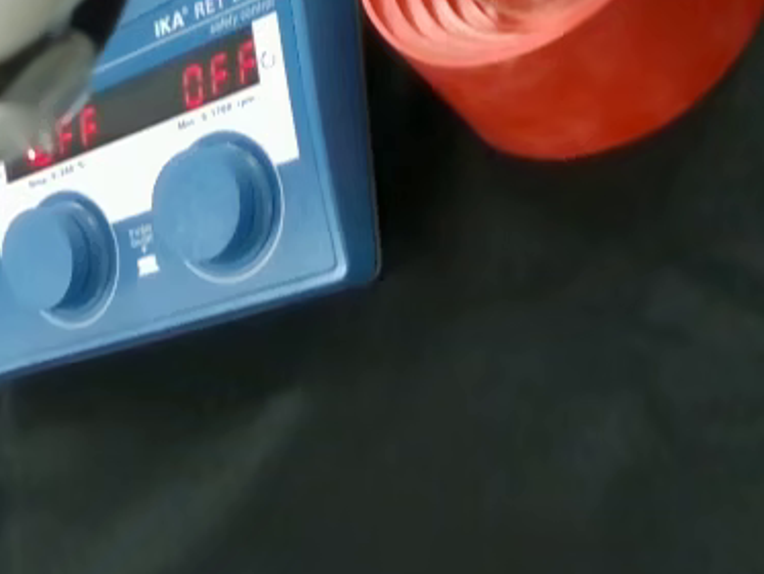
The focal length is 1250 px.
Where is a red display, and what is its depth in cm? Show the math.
Position in the image: (216, 70)
Opposite edges: (121, 84), (140, 130)
Apparent span = √((140 − 121)² + (130 − 84)²) = 50 px
Physical span ≈ 1.5 cm
Depth = focal length × physical span / apparent span = 1250 × 1.5 / 50 = 37.5 cm
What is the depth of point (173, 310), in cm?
37.0
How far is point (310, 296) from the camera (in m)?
0.353
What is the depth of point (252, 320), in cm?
38.4
